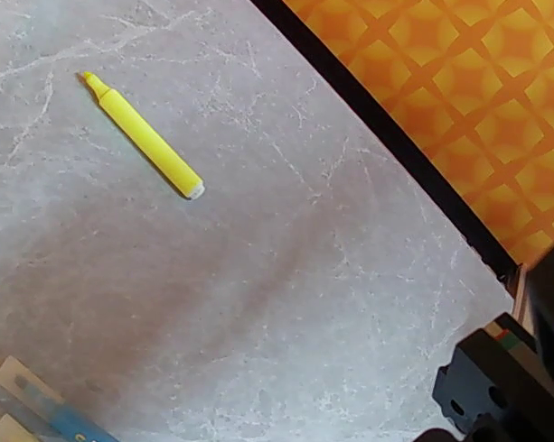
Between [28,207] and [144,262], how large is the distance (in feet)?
0.261

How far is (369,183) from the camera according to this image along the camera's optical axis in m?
0.579

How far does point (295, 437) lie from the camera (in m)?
0.362

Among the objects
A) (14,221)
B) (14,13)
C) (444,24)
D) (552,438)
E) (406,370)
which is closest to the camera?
(552,438)

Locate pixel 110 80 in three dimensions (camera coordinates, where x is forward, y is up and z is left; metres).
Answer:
(0.428, 0.104, 0.124)

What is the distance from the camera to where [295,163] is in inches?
20.39

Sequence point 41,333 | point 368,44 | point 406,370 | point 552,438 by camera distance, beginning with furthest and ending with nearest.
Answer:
point 368,44, point 406,370, point 41,333, point 552,438

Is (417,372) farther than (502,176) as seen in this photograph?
No

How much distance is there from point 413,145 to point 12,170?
492mm

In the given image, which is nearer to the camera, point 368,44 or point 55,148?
point 55,148

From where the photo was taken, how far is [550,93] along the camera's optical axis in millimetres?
614

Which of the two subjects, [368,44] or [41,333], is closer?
[41,333]

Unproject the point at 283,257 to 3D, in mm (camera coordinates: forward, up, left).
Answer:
(447, -27, -5)

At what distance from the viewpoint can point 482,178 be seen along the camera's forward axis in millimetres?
697

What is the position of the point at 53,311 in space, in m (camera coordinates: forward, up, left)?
(0.307, -0.047, 0.121)

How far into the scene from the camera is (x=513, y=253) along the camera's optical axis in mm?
723

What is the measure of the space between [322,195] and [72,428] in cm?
31.1

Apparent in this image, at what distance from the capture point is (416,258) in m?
0.562

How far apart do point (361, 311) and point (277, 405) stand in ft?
0.425

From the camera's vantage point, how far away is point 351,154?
0.588 metres

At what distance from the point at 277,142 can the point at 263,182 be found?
54 millimetres

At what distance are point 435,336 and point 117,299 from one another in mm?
297

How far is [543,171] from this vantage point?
66.0 cm
